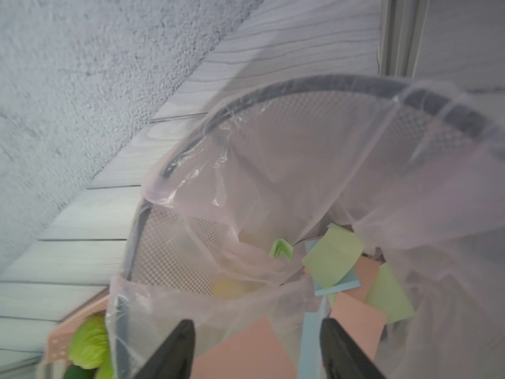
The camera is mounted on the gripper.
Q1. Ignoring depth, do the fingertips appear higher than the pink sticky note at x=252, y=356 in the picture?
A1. yes

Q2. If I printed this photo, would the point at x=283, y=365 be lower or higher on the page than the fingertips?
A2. lower

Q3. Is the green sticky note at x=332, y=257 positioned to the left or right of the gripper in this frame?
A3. right

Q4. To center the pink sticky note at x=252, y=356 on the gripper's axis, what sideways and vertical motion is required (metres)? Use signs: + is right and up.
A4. (-0.005, -0.110)

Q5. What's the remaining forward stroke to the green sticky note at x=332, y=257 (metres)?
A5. 0.144

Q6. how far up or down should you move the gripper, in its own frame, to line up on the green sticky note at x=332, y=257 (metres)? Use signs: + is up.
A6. -0.094

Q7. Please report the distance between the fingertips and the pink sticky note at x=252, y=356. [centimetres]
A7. 11.9

